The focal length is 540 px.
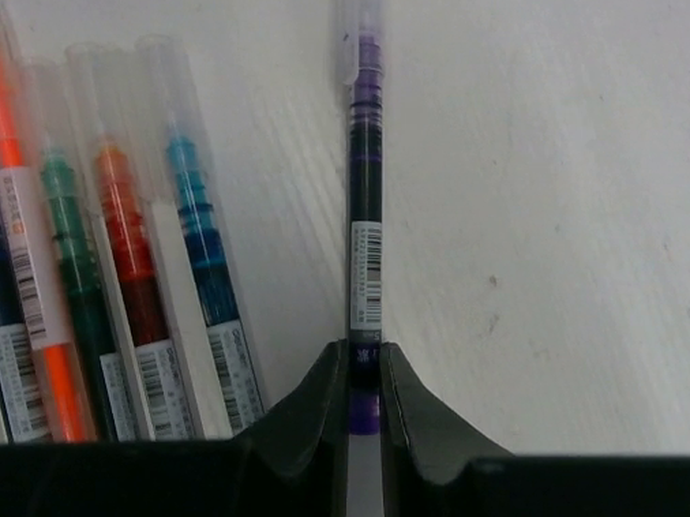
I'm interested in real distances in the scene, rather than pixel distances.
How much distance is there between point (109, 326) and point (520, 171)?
0.126 metres

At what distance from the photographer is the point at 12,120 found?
15.0 cm

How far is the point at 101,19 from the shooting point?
159 millimetres

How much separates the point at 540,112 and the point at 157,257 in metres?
0.123

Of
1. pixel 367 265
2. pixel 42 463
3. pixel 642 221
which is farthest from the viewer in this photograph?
pixel 642 221

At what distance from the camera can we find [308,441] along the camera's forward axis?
0.082 m

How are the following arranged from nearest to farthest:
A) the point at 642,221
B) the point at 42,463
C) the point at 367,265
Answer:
the point at 42,463
the point at 367,265
the point at 642,221

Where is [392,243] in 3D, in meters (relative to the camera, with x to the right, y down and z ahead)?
(0.014, -0.004, 0.158)

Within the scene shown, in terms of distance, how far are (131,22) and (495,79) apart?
110 millimetres

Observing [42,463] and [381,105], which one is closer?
[42,463]

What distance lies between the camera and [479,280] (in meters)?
0.158

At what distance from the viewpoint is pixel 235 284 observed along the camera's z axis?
0.153 m

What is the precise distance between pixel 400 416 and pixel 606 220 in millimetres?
109

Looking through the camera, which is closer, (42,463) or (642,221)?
(42,463)

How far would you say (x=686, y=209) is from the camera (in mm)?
166

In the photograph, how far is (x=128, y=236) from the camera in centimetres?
14.8

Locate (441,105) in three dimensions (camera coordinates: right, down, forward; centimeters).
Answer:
(2.9, -4.7, 16.3)

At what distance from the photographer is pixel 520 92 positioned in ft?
0.544

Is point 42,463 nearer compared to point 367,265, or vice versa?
point 42,463

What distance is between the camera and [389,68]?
164 mm

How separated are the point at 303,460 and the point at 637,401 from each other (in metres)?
0.129

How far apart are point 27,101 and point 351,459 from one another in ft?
0.440

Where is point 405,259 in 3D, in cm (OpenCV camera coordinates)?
(1.8, 0.0, 15.7)
